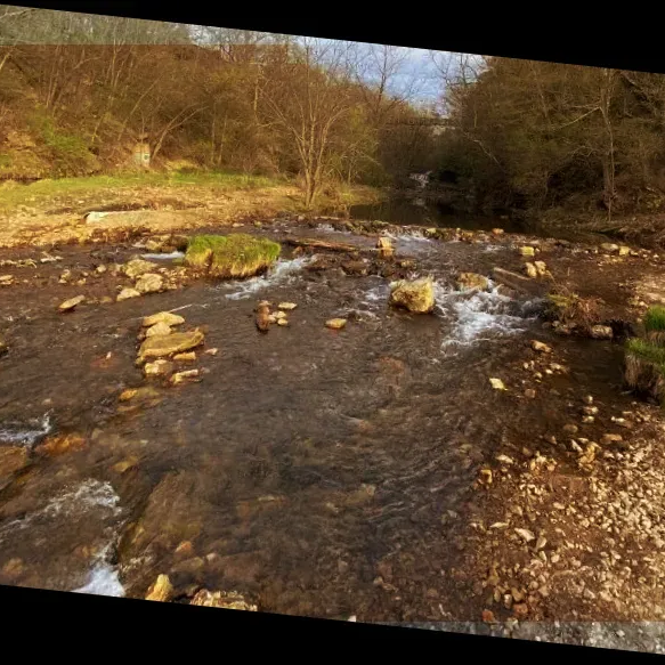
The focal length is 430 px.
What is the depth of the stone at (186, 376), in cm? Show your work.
Edge pixels: (169, 380), (199, 372)
Physical size ≈ 32.7 cm
Size in the image = √((199 − 169)² + (380 − 372)²) = 31 px
Depth = focal length × physical size ÷ size in the image = 430 × 32.7 ÷ 31 = 453.6 cm
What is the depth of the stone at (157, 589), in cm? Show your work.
Edge pixels: (147, 590), (174, 590)
Physical size ≈ 15.5 cm
Size in the image = 174 − 147 = 27 px
Depth = focal length × physical size ÷ size in the image = 430 × 15.5 ÷ 27 = 246.9 cm
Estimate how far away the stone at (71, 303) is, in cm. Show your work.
Edge pixels: (58, 310), (85, 297)
Physical size ≈ 39.4 cm
Size in the image = √((85 − 58)² + (310 − 297)²) = 30 px
Depth = focal length × physical size ÷ size in the image = 430 × 39.4 ÷ 30 = 564.7 cm
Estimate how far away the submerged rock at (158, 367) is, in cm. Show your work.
Edge pixels: (143, 371), (173, 364)
Physical size ≈ 33.1 cm
Size in the image = √((173 − 143)² + (371 − 364)²) = 31 px
Depth = focal length × physical size ÷ size in the image = 430 × 33.1 ÷ 31 = 459.1 cm
